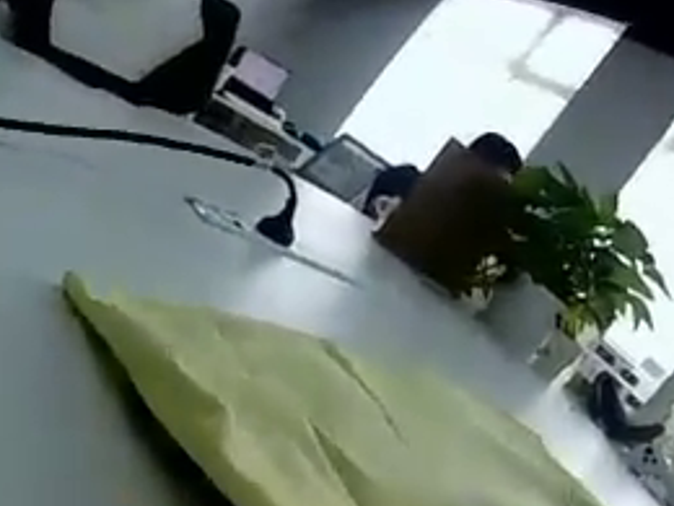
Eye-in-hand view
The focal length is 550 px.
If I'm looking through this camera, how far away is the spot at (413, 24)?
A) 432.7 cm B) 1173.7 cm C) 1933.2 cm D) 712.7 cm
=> A
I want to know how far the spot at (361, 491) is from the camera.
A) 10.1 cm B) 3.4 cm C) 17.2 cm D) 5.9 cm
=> C
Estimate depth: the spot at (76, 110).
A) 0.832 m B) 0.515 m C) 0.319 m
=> B
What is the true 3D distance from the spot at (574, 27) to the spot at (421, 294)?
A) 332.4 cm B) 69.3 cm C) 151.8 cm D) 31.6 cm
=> A
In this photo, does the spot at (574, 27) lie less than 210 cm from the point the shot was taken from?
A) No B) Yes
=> A
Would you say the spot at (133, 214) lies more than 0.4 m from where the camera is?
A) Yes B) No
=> B
